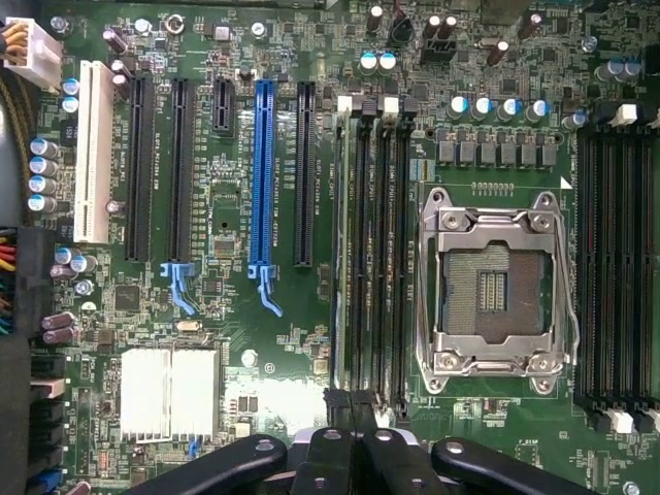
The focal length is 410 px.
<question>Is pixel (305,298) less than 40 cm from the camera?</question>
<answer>yes</answer>
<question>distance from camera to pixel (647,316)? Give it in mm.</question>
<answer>203</answer>
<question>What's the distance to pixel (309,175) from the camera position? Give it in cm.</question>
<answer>20</answer>
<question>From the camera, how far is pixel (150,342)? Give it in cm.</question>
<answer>20</answer>
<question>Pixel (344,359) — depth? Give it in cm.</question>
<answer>20</answer>
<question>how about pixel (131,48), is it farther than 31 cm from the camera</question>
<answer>no</answer>
